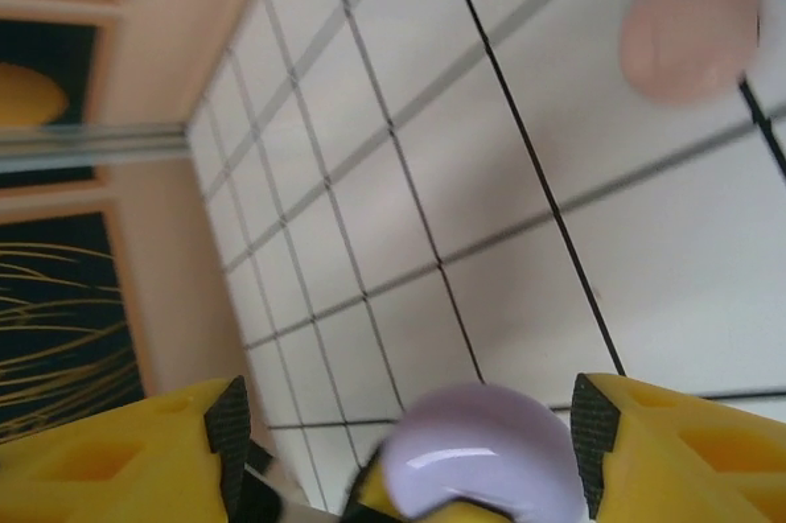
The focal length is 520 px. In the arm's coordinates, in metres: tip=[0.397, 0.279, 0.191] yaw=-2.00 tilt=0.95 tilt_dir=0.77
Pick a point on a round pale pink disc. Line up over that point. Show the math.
Round pale pink disc: pixel (688, 34)
Where the gripper would land: (770, 248)
Error right in the image ≈ -0.025 m
Error up in the image ≈ 0.080 m
Image right, in the arm's axes = (cos(yaw), sin(yaw)) = (cos(-2.00), sin(-2.00)) = (-0.416, -0.909)
Image up, in the arm's axes = (-sin(yaw), cos(yaw)) = (0.909, -0.416)
Move = error right · image right + error up · image up = -0.025 · (-0.416, -0.909) + 0.080 · (0.909, -0.416) = (0.083, -0.011) m
New position = tip + move = (0.397, 0.279) + (0.083, -0.011) = (0.480, 0.268) m
Distance to move = √(0.083² + (-0.011)²) = 0.084 m
Lined up before the move (within 0.02 m)? 0.084 ≥ 0.02, so no
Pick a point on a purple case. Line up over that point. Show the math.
Purple case: pixel (482, 451)
Where the gripper would land: (770, 248)
Error right in the image ≈ -0.004 m
Error up in the image ≈ -0.022 m
Image right, in the arm's axes = (cos(yaw), sin(yaw)) = (cos(-2.00), sin(-2.00)) = (-0.416, -0.909)
Image up, in the arm's axes = (-sin(yaw), cos(yaw)) = (0.909, -0.416)
Move = error right · image right + error up · image up = -0.004 · (-0.416, -0.909) + (-0.022) · (0.909, -0.416) = (-0.018, 0.013) m
New position = tip + move = (0.397, 0.279) + (-0.018, 0.013) = (0.379, 0.292) m
Distance to move = √((-0.018)² + 0.013²) = 0.022 m
Lined up before the move (within 0.02 m)? 0.022 ≥ 0.02, so no
